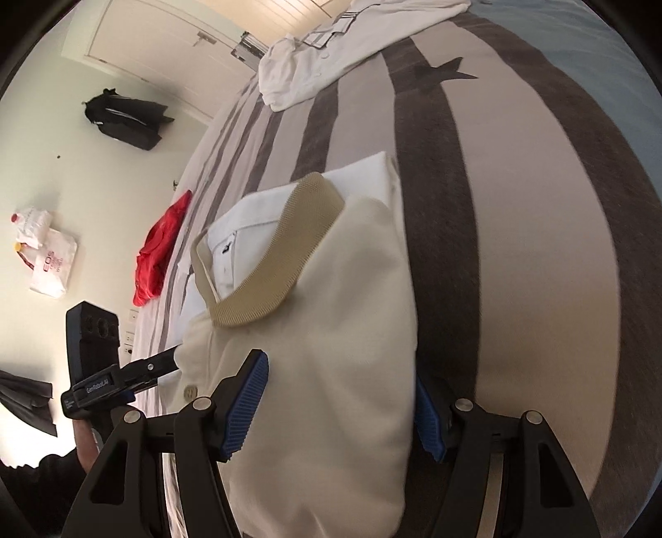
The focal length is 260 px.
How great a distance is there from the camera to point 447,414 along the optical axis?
6.7 cm

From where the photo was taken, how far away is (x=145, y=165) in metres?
1.894

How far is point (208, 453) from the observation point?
0.172ft

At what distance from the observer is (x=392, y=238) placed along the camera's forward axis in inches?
4.10

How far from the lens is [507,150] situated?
9.3 cm

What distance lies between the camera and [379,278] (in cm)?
10.2

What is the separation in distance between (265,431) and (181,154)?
122.59 inches

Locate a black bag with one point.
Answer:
[124, 118]

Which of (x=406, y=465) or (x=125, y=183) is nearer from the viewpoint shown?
(x=406, y=465)

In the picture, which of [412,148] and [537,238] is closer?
[537,238]

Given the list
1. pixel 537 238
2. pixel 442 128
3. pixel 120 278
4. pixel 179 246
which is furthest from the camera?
pixel 120 278

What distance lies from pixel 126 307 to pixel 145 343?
60.42 inches

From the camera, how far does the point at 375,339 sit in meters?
0.094

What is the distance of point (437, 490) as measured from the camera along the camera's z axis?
0.241 ft

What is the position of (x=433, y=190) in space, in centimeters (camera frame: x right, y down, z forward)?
(5.4, -4.9, 11.8)

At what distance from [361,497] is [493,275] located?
0.108m

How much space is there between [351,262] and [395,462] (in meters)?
0.086

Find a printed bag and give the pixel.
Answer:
(50,261)

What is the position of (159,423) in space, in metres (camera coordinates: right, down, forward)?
(-0.057, 0.047, 0.063)
